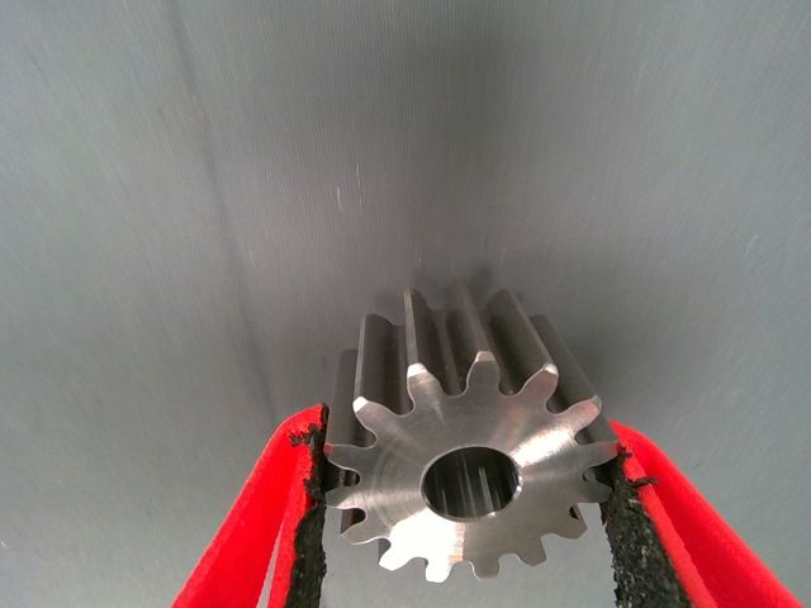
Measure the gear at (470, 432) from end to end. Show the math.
Real size: about 4.5 cm
Endpoints: (325, 437), (609, 429)
Size in the image = sqrt((609 - 325)^2 + (437 - 429)^2) = 284 px
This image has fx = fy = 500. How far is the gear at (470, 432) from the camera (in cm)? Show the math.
Distance = focal length * real size / size in the image = 500 * 4.5 / 284 = 7.9 cm
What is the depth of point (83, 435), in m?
0.143
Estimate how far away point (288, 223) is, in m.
0.116
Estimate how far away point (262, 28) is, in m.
0.097
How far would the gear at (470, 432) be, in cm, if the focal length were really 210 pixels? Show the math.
Distance = focal length * real size / size in the image = 210 * 4.5 / 284 = 3.3 cm
